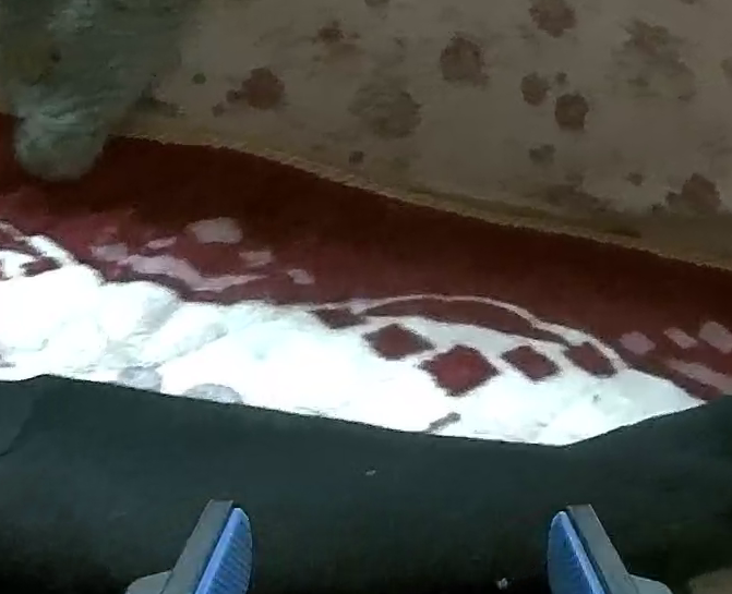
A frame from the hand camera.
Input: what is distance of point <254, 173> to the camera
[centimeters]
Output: It's about 38.0 centimeters away.
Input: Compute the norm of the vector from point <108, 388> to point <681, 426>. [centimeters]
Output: Around 18.5 centimeters, point to point.
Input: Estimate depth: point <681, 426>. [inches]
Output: The camera is 8.1 inches from point <681, 426>.
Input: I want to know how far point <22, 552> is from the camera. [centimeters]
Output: Depth: 13.1 centimeters.
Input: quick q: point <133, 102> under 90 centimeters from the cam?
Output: Yes.
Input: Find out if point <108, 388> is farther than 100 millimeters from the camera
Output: Yes.
